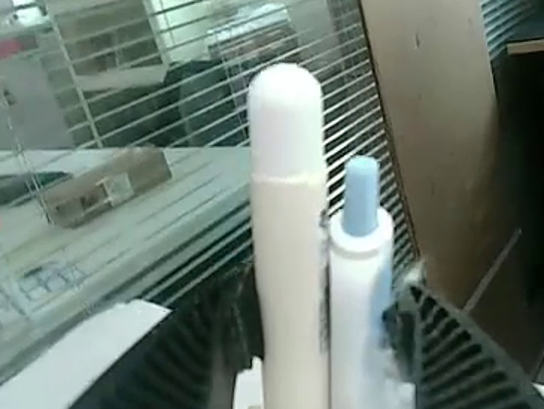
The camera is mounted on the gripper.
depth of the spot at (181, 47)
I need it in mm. It's about 901 millimetres away.
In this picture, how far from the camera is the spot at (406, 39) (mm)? Maybe 1268 millimetres.
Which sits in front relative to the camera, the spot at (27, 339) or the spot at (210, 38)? Looks like the spot at (27, 339).
